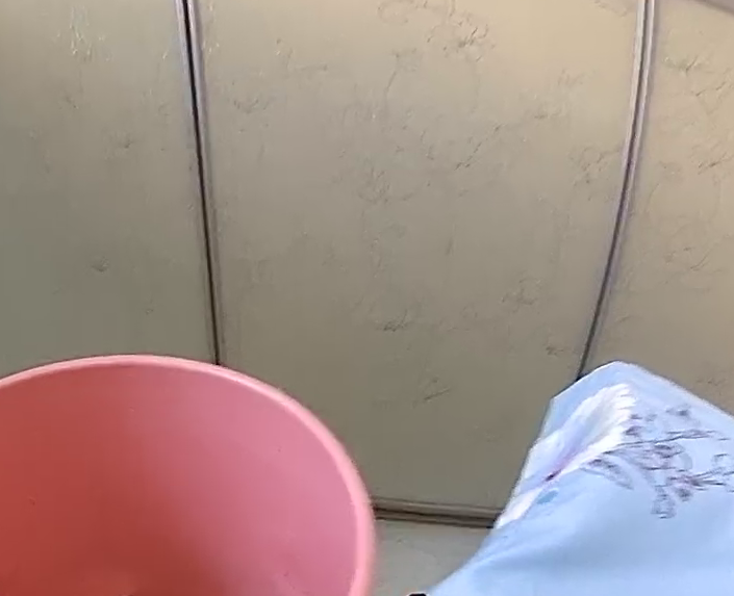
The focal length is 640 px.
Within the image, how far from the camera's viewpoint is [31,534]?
29.4 centimetres

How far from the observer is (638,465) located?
253 millimetres

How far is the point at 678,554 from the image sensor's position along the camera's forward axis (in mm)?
226

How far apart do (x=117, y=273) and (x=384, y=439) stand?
1.161ft

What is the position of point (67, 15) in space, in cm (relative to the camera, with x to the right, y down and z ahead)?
(-24.8, -27.3, 50.1)

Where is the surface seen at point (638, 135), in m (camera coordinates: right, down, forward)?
(0.258, -0.159, 0.551)

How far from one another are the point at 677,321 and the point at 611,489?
0.468 m

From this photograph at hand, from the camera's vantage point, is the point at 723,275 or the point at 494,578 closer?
the point at 494,578

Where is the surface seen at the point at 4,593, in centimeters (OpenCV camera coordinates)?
(-19.5, 15.9, 28.2)

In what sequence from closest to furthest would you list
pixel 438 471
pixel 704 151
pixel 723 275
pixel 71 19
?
pixel 71 19 < pixel 704 151 < pixel 723 275 < pixel 438 471

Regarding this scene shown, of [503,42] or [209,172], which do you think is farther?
[209,172]

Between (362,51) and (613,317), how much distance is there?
1.172 ft

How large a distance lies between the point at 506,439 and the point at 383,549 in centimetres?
20.8

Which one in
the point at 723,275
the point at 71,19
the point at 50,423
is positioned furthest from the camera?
the point at 723,275

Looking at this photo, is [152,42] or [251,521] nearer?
[251,521]

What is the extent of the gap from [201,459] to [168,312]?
14.85 inches

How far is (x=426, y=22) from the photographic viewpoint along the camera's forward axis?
1.688ft

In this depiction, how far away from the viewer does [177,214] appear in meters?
0.604

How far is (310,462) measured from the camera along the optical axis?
264mm

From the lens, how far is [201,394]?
0.297 metres

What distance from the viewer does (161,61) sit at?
1.734 feet

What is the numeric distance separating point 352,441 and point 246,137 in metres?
0.369

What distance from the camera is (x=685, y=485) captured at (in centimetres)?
24.9
